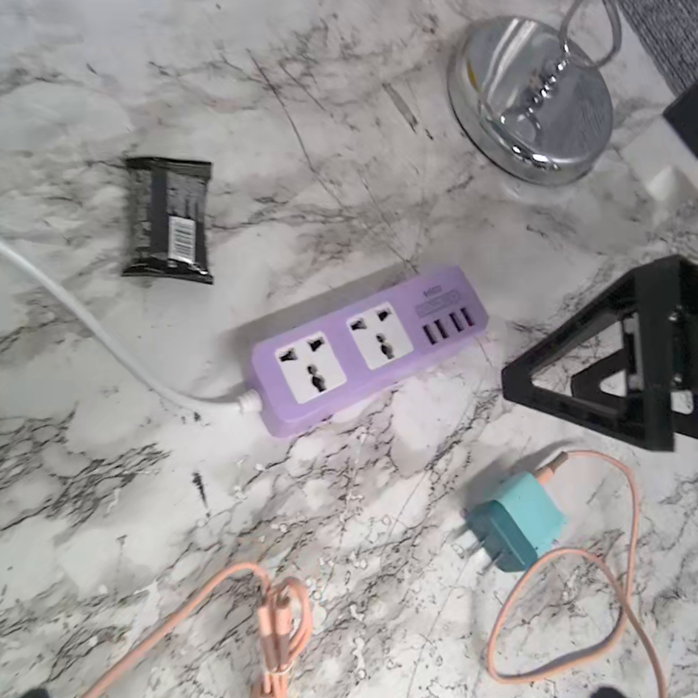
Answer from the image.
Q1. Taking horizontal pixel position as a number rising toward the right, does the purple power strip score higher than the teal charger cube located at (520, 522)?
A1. no

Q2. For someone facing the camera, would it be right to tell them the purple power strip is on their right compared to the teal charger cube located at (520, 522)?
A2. yes

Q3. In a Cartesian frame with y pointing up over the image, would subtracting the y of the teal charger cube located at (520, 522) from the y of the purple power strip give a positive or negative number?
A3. positive

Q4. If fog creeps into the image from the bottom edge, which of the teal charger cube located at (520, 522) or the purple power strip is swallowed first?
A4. the teal charger cube

